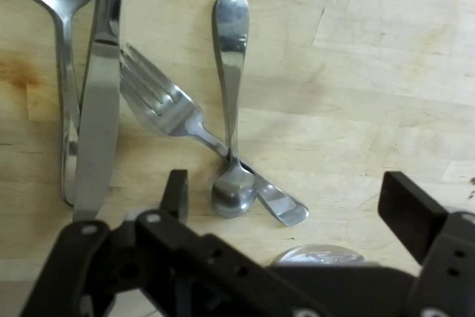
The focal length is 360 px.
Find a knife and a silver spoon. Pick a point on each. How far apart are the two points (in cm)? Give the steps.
Knife: at (100, 102), depth ≈ 21.0 cm
Silver spoon: at (234, 190), depth ≈ 26.2 cm
Difference in the image plane ≈ 10.0 cm
Depth difference = 26.2 − 21.0 = 5.2 cm
Total distance = √(difference in the image plane² + depth difference²) = √(10.0² + 5.2²) = 11.3 cm
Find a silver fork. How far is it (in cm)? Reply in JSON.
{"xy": [156, 99], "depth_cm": 21.4}
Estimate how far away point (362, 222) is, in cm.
31.6
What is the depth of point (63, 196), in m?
0.242
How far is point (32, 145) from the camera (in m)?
0.223
